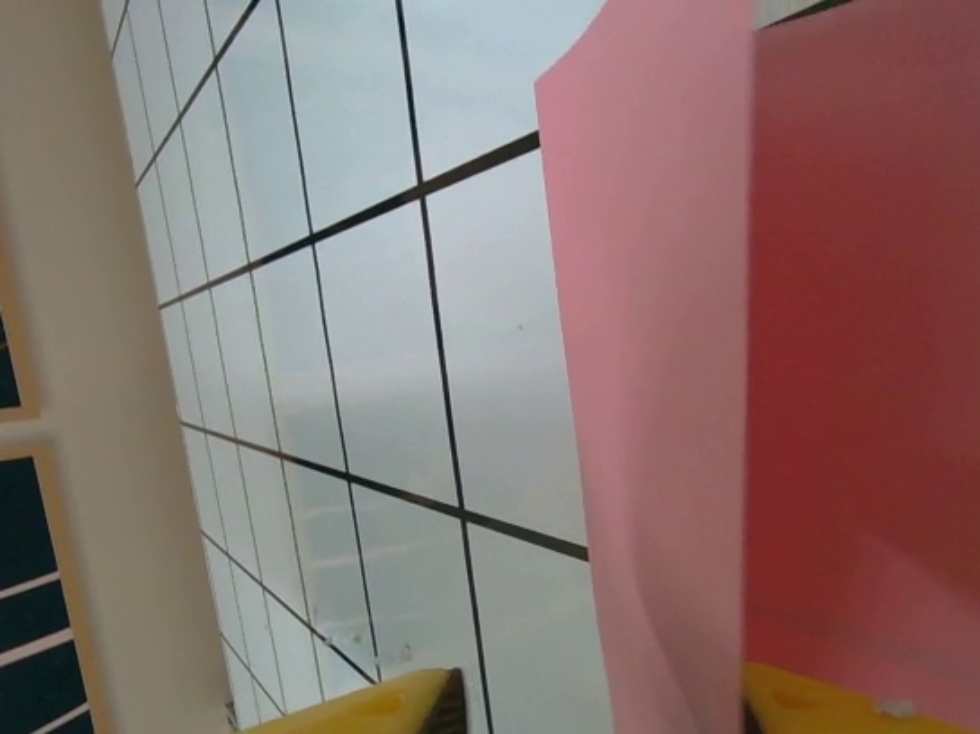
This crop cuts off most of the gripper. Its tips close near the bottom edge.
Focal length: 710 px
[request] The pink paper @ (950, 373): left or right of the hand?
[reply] right
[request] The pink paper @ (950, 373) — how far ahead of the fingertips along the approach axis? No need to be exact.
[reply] 3cm
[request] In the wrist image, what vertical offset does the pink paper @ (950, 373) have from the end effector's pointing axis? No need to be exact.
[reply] 4cm up
